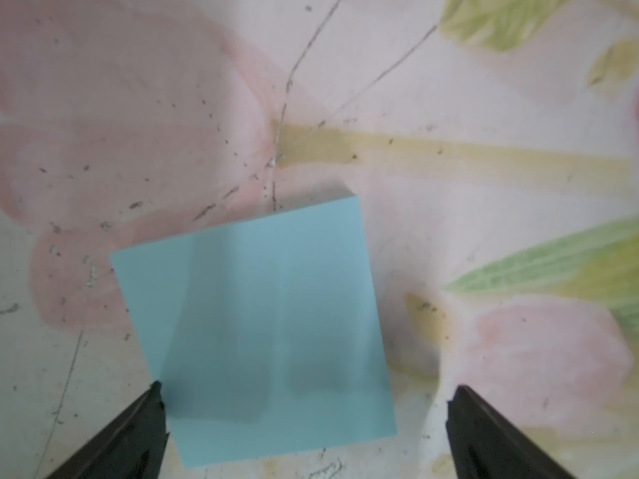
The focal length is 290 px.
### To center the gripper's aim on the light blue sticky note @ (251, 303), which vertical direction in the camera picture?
Up.

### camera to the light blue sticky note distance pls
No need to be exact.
About 9 cm.

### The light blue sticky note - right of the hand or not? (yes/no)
No.

